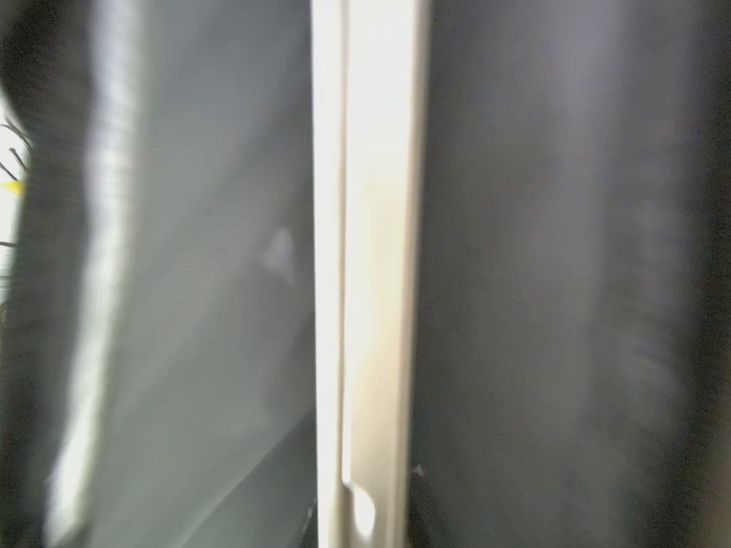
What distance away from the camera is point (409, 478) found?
6.6cm

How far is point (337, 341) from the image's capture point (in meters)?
0.056

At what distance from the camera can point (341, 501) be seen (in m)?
0.078

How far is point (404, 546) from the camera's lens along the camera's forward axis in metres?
0.065
